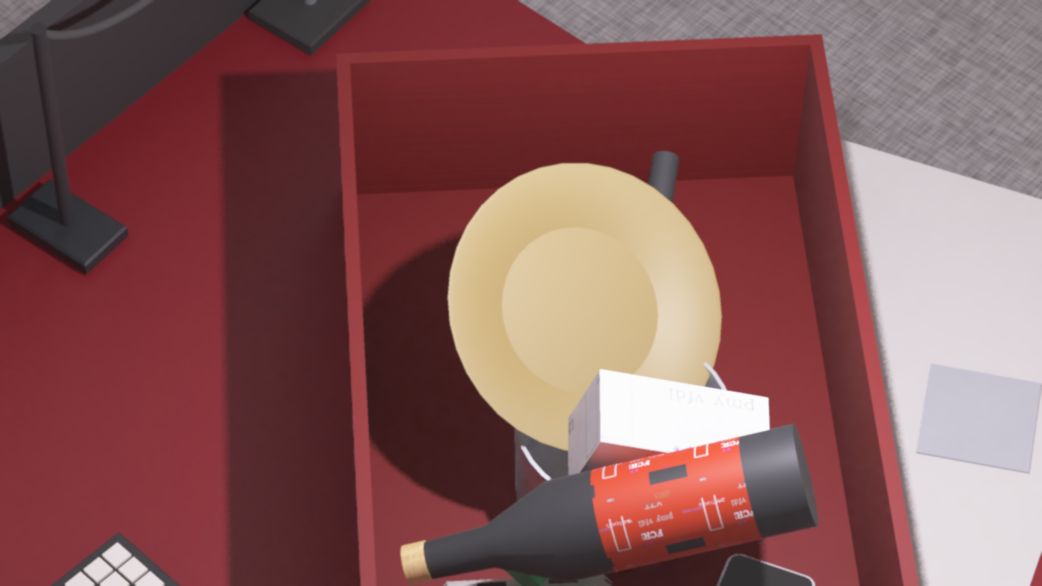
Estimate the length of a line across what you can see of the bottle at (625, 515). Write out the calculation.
True span ≈ 30.5 cm
Edge pixels: (403, 566), (809, 474)
Span in pixels = √((809 - 403)² + (566 - 474)²) = 416 px
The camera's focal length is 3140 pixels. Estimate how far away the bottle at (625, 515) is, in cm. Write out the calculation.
Distance from the camera = focal length × true span / span in pixels = 3140 × 30.5 / 416 = 230.2 cm
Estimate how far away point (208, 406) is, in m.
2.554
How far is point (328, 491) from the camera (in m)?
2.505
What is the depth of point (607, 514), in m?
2.249
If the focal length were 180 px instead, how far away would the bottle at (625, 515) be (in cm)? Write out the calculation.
Distance from the camera = focal length × true span / span in pixels = 180 × 30.5 / 416 = 13.2 cm
